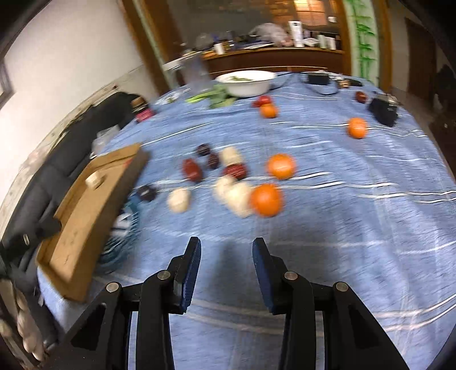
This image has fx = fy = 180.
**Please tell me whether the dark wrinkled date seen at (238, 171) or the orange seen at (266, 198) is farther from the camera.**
The dark wrinkled date.

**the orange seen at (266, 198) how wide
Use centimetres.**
About 3.3 cm.

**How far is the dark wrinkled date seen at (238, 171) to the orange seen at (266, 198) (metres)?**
About 0.066 m.

